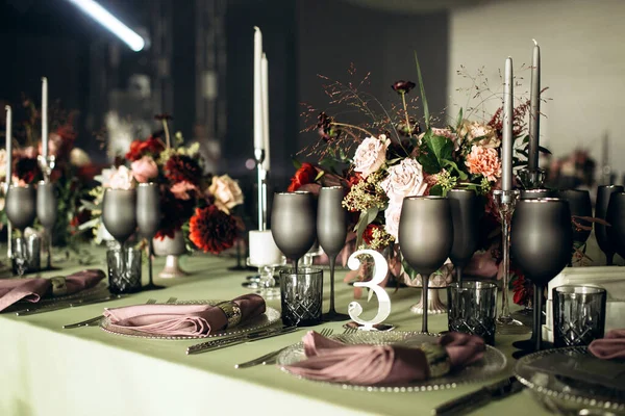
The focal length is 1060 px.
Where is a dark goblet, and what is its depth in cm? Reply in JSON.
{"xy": [540, 248], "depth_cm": 153.2}
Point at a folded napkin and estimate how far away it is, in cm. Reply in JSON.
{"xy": [385, 360], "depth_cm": 138.3}
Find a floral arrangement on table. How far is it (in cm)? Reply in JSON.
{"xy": [407, 163], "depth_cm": 181.3}
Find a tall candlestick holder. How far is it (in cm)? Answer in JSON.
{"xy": [506, 219], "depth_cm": 171.8}
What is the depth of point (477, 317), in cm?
158.7
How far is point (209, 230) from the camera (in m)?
2.331
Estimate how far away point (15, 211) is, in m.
2.483
